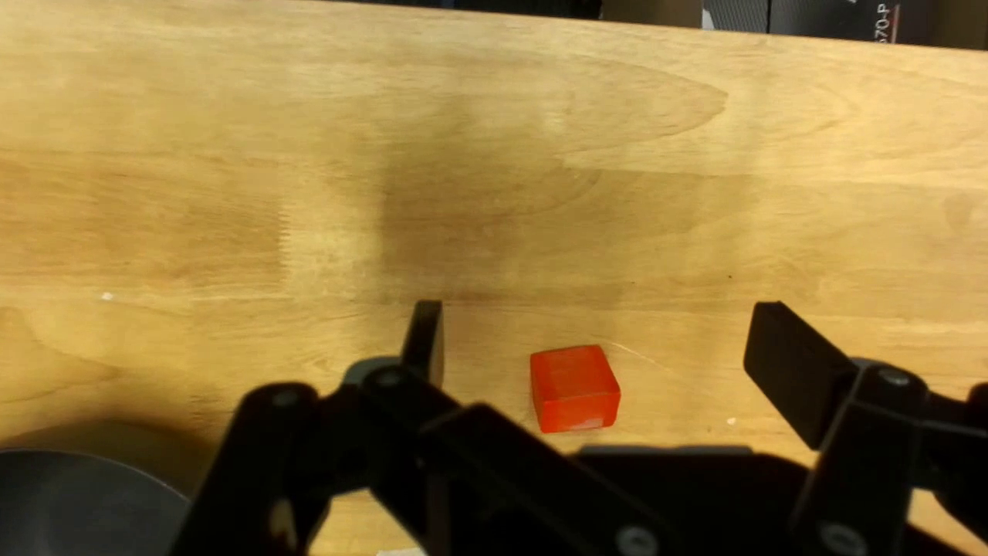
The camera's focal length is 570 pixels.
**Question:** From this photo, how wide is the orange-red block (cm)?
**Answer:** 4.3

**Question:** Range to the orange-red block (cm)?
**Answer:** 27.9

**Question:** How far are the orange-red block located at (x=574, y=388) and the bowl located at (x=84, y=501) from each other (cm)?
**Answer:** 26.7

